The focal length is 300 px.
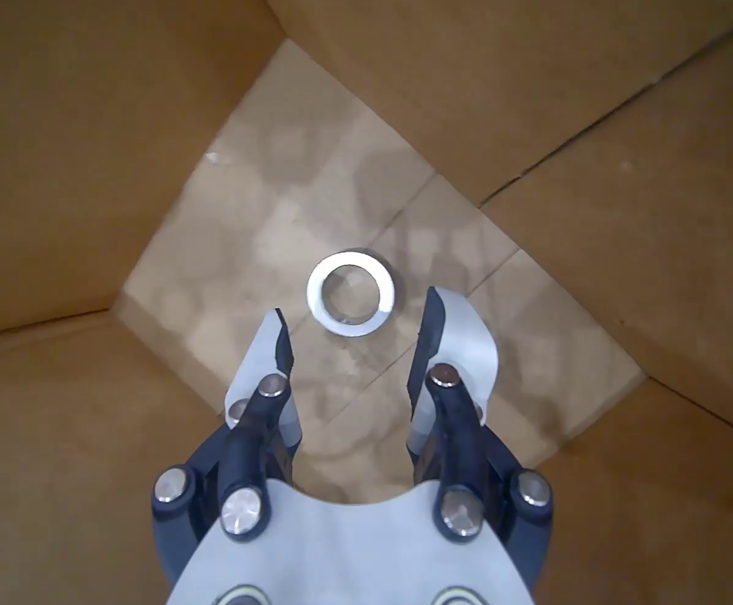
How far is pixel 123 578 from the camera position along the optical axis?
0.119m

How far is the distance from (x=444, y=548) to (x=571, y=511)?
0.155 metres

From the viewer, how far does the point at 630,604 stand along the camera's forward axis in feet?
0.346

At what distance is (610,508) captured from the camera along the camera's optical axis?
5.55 inches

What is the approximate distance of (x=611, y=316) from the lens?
5.51 inches

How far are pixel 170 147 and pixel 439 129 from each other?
13.8 cm

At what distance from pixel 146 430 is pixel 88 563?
0.070 m

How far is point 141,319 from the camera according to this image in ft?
0.700

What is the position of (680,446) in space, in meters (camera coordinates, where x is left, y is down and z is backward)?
(-0.152, 0.070, -0.133)

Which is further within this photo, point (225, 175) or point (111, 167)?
point (225, 175)

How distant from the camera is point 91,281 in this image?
0.575 feet

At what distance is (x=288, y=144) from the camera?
0.571 ft

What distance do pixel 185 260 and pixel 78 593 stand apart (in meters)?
0.171

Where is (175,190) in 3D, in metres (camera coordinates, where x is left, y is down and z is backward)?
(0.116, -0.067, -0.177)

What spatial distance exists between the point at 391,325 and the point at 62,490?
7.03 inches

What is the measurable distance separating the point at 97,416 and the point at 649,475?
0.945 ft

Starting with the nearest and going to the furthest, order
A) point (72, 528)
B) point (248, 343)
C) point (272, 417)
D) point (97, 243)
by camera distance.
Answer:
point (272, 417) → point (72, 528) → point (97, 243) → point (248, 343)

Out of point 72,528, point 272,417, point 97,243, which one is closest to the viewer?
point 272,417

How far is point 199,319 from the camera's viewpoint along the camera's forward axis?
208 millimetres

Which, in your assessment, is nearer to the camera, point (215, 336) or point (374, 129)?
point (374, 129)

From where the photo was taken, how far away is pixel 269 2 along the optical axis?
0.128 metres

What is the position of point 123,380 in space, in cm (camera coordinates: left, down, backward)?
(15.3, 5.0, -18.5)
